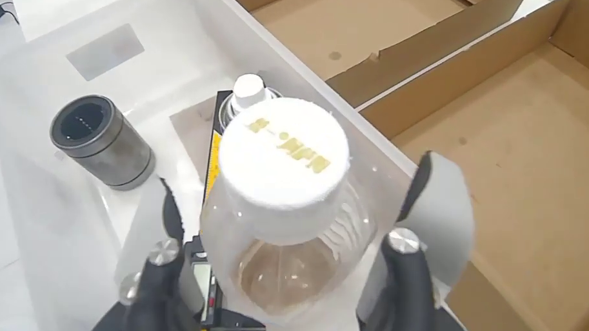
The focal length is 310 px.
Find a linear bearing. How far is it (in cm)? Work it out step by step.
Location: (101, 140)
Edges: (84, 168), (125, 118)
Apparent size = √((125 - 84)² + (168 - 118)²) = 65 px
True size ≈ 5.0 cm
Distance from the camera = focal length · true size / apparent size = 310 · 5.0 / 65 = 23.8 cm
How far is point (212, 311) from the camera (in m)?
0.211
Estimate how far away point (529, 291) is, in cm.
21.8
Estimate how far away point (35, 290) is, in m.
0.143
